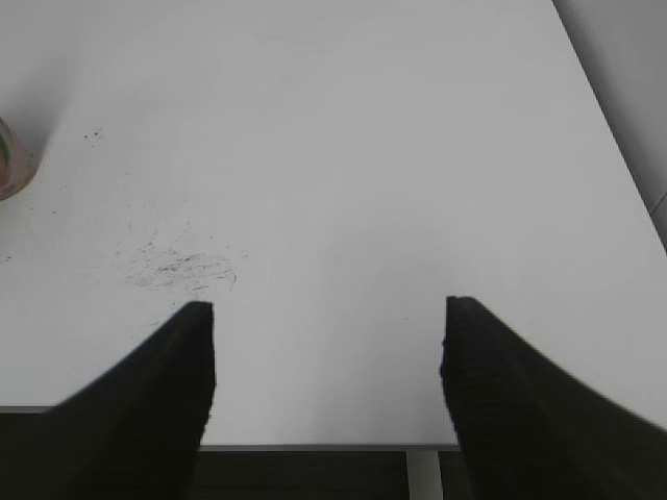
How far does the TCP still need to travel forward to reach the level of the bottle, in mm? 323 millimeters
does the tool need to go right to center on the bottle no
